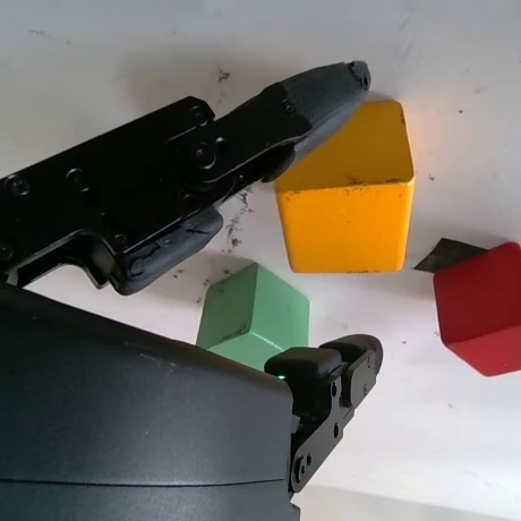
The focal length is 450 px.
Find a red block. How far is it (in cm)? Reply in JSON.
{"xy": [500, 309], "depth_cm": 21.2}
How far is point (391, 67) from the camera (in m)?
0.16
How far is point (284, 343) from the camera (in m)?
0.25
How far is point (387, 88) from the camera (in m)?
0.17
